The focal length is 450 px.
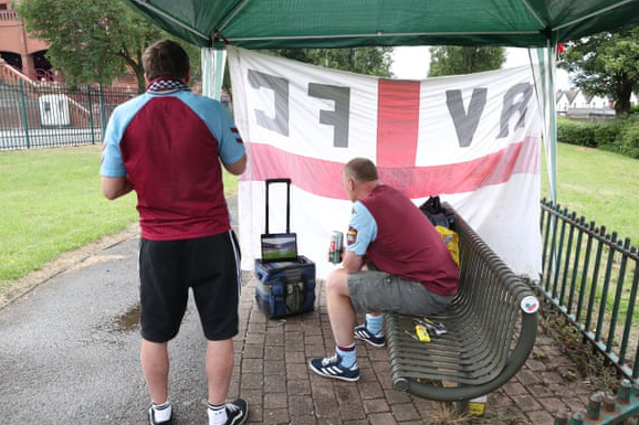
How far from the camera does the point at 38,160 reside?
1277cm

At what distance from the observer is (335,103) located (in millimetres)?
4365

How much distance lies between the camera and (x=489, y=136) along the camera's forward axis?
14.7 ft

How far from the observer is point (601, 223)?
24.8ft

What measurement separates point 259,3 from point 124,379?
9.87 ft

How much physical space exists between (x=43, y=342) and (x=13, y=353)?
216 mm

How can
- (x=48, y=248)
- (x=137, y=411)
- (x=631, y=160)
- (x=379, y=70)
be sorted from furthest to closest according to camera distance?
(x=379, y=70)
(x=631, y=160)
(x=48, y=248)
(x=137, y=411)

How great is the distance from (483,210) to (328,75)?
2.04m

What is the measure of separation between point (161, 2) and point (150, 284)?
2088 mm

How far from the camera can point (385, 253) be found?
9.30 feet

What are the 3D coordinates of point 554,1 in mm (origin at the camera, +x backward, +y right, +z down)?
(-3473, 1782, -1602)

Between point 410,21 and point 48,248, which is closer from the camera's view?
point 410,21

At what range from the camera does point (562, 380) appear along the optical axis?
318 cm

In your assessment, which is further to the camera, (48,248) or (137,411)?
(48,248)

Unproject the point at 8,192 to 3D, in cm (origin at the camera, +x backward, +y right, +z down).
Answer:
(-861, -601, -38)

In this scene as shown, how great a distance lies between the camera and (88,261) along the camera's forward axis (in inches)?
213

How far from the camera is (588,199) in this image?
9.73 m

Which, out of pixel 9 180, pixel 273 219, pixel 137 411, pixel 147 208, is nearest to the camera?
pixel 147 208

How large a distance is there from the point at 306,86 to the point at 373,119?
0.72 m

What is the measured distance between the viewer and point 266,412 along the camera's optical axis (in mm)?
2725

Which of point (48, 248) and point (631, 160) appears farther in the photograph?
point (631, 160)

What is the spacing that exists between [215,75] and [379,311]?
2.52 meters

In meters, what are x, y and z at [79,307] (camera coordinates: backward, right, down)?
(-4.20, -2.26, 0.89)
